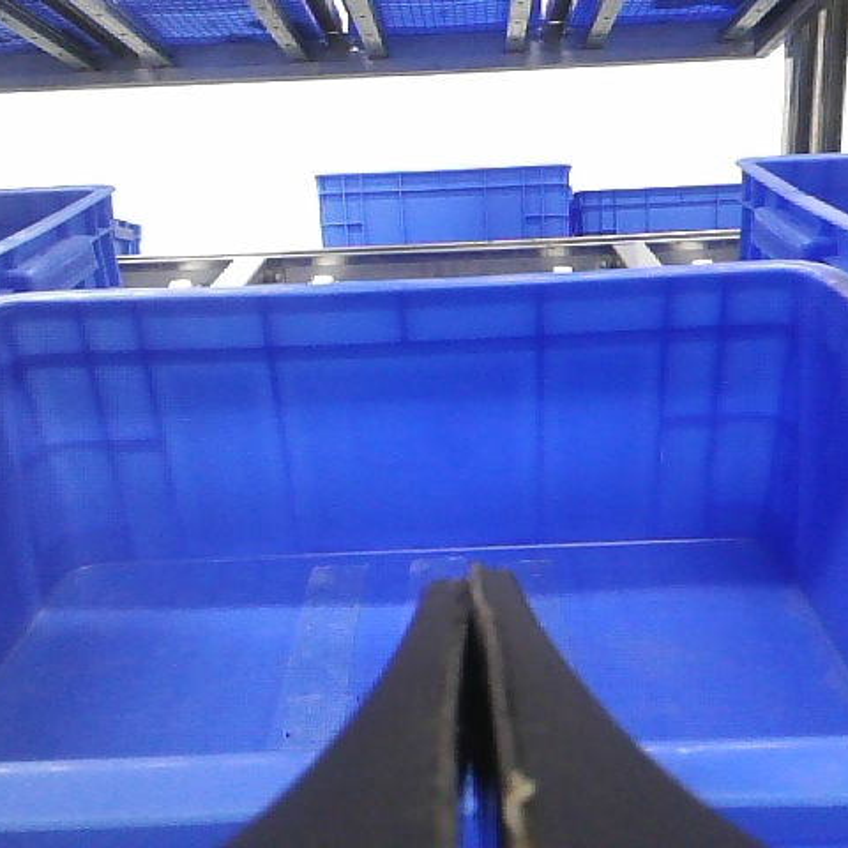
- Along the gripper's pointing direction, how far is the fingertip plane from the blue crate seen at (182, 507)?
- 0.336 m
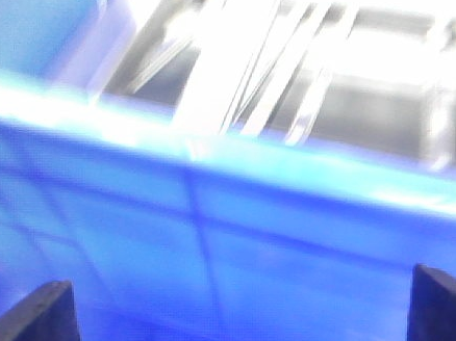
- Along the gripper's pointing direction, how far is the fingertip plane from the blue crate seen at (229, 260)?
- 0.087 m
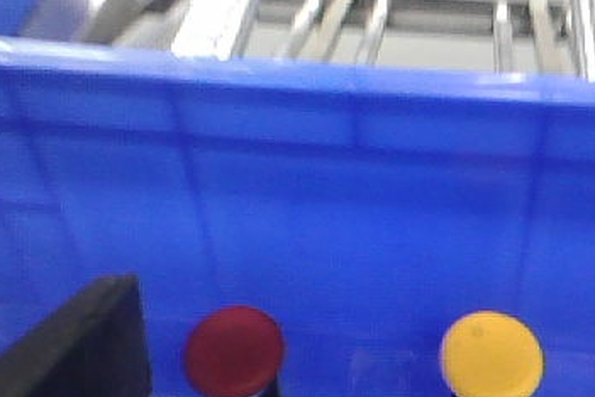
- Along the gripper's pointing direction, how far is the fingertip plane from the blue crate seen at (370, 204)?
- 0.208 m
